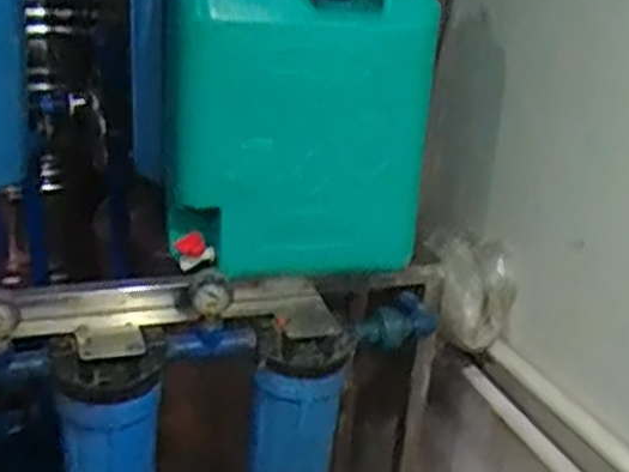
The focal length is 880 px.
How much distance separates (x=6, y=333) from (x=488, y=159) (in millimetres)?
701

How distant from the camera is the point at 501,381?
123.5 centimetres

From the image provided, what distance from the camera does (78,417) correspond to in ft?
3.43

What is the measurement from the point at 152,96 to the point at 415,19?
37.6 cm

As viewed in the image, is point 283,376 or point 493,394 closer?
point 283,376

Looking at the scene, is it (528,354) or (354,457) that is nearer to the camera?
(528,354)

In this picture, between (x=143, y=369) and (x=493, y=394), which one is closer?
(x=143, y=369)

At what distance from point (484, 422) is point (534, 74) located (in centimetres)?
53.5

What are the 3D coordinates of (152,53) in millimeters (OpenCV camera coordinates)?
(-219, -247, 1191)

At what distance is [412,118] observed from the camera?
109.2cm

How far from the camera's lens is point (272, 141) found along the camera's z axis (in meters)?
1.05

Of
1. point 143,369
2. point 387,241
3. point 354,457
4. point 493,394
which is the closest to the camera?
point 143,369

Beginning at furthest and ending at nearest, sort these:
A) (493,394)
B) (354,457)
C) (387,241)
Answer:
(354,457), (493,394), (387,241)

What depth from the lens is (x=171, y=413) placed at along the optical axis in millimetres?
1530

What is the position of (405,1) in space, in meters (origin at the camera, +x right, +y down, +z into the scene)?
(0.110, -0.283, 1.057)

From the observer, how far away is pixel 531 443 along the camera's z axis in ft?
3.95

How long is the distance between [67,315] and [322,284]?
0.33 meters

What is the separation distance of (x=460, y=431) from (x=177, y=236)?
0.58 metres

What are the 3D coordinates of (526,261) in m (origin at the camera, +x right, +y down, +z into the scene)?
(0.291, 0.035, 1.195)

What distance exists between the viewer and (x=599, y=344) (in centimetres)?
104.3

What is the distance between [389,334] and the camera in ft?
3.83

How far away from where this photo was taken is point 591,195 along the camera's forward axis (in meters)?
1.07

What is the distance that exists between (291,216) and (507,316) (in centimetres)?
35.3
